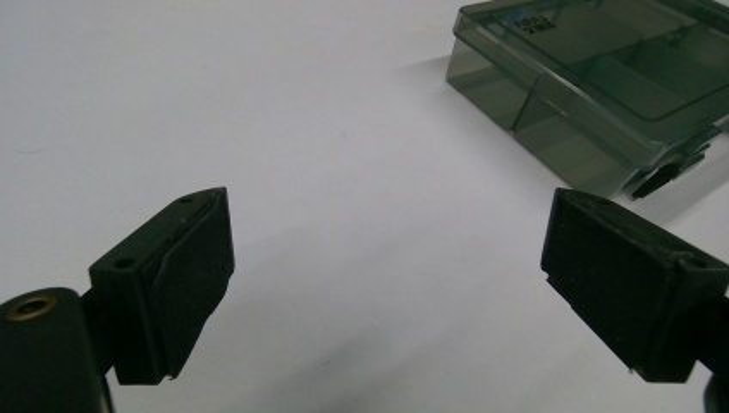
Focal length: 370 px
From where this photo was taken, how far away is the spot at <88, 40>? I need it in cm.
About 23.9 cm.
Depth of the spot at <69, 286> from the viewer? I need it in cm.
It's 13.9 cm away.
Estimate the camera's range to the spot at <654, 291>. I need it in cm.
Approximately 6.7 cm.
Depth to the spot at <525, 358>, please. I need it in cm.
About 14.1 cm.
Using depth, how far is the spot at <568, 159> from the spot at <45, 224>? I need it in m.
0.245 m or so.
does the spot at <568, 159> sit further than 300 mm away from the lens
no
